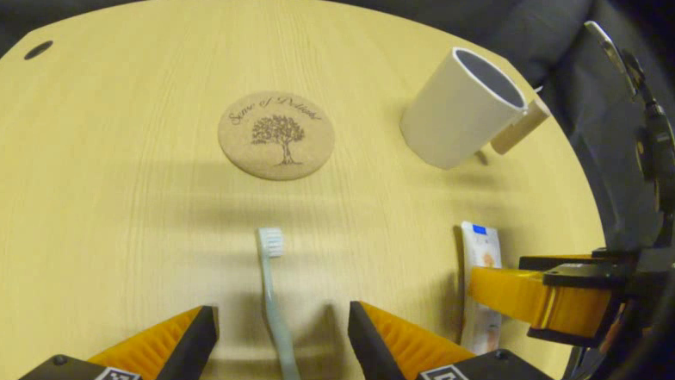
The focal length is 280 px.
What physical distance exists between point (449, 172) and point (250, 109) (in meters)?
0.188

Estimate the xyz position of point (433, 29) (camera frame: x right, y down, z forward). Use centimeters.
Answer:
(23.4, -39.4, 48.8)

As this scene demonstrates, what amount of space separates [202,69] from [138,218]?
0.175 meters

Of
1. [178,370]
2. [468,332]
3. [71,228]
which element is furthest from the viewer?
[468,332]

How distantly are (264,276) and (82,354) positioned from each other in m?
0.144

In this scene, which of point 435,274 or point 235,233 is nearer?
point 235,233

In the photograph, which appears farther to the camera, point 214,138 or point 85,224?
point 214,138

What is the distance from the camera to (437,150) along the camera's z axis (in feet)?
0.737

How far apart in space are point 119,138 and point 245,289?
6.47 inches

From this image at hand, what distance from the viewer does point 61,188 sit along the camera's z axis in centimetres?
12.8

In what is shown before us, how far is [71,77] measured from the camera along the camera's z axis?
17.1 centimetres

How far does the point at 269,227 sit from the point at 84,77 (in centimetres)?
27.4

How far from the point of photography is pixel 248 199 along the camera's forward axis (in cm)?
17.4

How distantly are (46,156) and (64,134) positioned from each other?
2.8cm

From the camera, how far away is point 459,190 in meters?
0.239

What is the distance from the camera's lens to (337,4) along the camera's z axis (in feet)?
1.291

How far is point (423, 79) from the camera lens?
316 millimetres

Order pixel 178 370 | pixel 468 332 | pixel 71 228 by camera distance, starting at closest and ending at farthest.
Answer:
1. pixel 178 370
2. pixel 71 228
3. pixel 468 332

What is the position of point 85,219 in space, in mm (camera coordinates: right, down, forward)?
(-167, 22, 127)

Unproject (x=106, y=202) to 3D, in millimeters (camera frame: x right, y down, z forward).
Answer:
(-154, 9, 138)

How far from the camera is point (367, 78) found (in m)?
0.277

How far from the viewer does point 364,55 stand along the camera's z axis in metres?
0.305

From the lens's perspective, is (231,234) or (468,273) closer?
(231,234)
